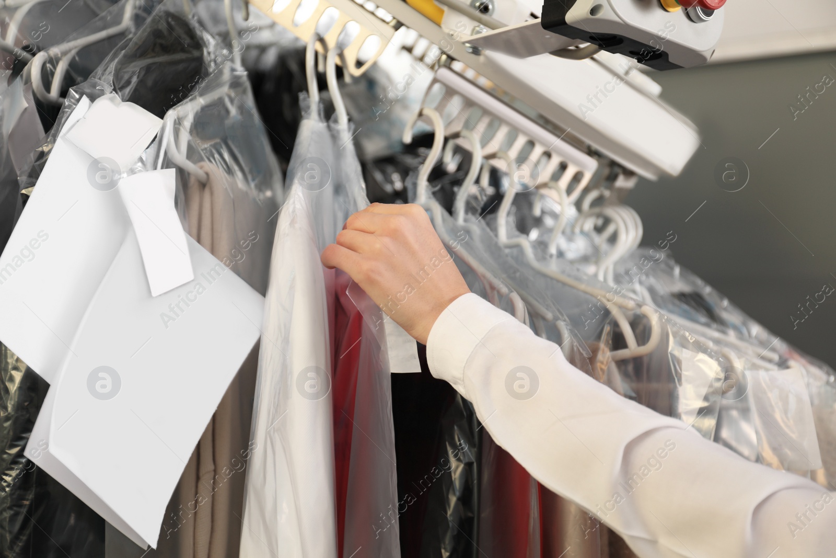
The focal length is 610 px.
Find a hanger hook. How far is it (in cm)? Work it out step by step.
Position in the image: (432, 151)
Edges: (421, 202), (428, 107)
Size in the image = √((428 − 421)² + (202 − 107)²) = 95 px
Real size ≈ 10.0 cm
Distance from the camera = focal length × real size / size in the image = 610 × 10.0 / 95 = 64.2 cm
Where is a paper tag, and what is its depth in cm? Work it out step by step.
Position in the image: (157, 227)
Edges: (144, 172), (172, 288)
Size in the image = √((172 − 144)² + (288 − 172)²) = 119 px
Real size ≈ 9.1 cm
Distance from the camera = focal length × real size / size in the image = 610 × 9.1 / 119 = 46.6 cm
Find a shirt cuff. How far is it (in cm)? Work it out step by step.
Position in the image: (460, 336)
Edges: (437, 377), (483, 298)
Size in the image = √((483 − 437)² + (377 − 298)²) = 91 px
Real size ≈ 7.0 cm
Distance from the camera = focal length × real size / size in the image = 610 × 7.0 / 91 = 46.9 cm
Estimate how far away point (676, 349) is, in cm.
58.4
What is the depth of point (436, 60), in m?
0.70
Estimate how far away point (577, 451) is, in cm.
42.0
